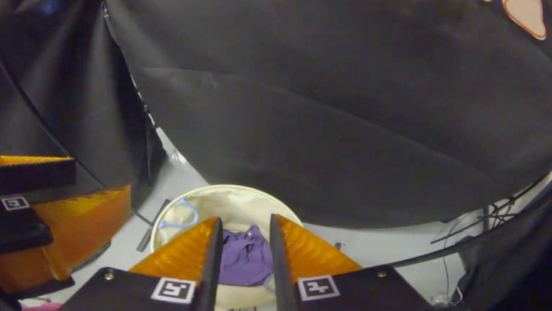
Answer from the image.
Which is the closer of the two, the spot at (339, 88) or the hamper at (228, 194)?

the spot at (339, 88)

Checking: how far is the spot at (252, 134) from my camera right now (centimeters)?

63 cm

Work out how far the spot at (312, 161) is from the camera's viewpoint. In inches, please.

25 in

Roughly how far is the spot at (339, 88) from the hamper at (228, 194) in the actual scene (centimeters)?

42 cm

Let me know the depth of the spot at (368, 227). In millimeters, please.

848 mm

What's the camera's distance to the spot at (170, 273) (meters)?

0.08 m

